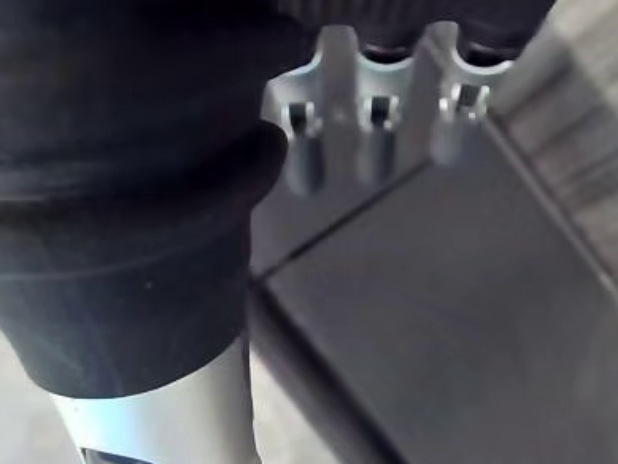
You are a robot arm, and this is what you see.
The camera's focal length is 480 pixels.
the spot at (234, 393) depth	0.083 meters
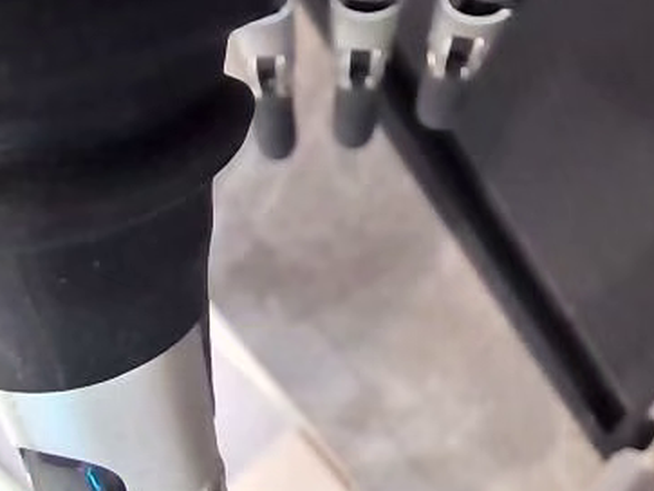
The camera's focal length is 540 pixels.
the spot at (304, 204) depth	0.322 meters
